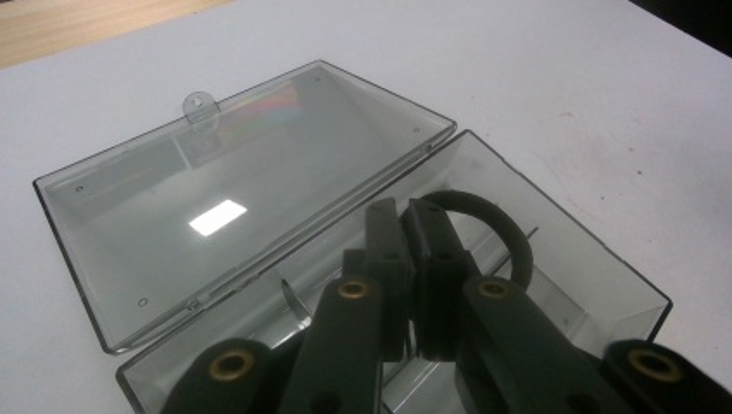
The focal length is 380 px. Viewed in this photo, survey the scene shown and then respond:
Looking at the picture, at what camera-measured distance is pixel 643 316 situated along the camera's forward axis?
16.9 centimetres

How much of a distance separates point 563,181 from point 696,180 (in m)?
0.112

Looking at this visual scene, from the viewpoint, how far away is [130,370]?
0.384 feet

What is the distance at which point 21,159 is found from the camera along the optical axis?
19.3cm

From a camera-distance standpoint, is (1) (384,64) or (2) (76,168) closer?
(2) (76,168)

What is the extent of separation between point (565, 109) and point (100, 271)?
0.319 meters

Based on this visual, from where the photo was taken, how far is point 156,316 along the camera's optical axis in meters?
0.166

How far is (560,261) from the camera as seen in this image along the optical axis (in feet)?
0.648

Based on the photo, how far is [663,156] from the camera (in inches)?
11.03

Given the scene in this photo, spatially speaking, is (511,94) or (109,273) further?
(511,94)

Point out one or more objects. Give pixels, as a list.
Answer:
- black ring [496, 226]
- clear lid [214, 207]

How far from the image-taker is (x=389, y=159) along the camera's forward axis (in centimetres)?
23.4

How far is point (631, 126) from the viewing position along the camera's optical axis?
0.292m

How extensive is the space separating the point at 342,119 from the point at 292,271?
0.115m

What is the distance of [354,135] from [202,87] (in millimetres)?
102

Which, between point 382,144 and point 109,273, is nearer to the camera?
point 109,273

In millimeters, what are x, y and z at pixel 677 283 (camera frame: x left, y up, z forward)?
(-186, -46, 222)

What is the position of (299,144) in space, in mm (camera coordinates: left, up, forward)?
(41, 39, 229)
